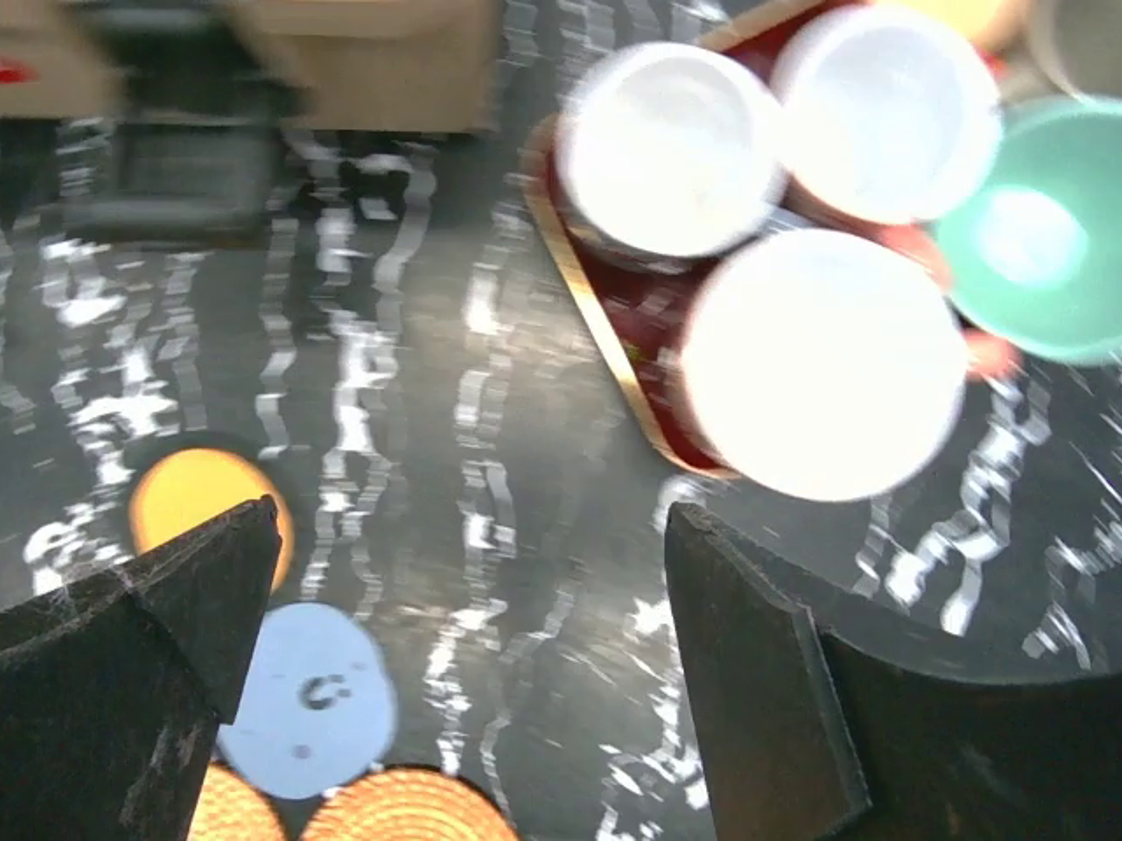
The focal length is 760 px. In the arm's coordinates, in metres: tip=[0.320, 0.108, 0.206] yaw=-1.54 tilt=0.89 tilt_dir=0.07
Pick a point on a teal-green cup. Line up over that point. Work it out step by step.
Teal-green cup: at (1094, 244)
Going straight down, the gripper lands at: (505, 475)
Offset right in the picture ≈ 0.245 m
Offset up in the picture ≈ 0.094 m
Picture right, in the arm's axes = (cos(yaw), sin(yaw)) = (cos(-1.54), sin(-1.54)) = (0.031, -1.000)
Picture up, in the arm's axes = (-sin(yaw), cos(yaw)) = (1.000, 0.031)
Move = offset right × picture right + offset up × picture up = 0.245 × (0.031, -1.000) + 0.094 × (1.000, 0.031) = (0.102, -0.242) m
Goal = tip + move = (0.320, 0.108) + (0.102, -0.242) = (0.422, -0.134) m
Length of the move = √(0.102² + (-0.242)²) = 0.263 m
Lined up before the move (within 0.02 m)? 0.263 ≥ 0.02, so no
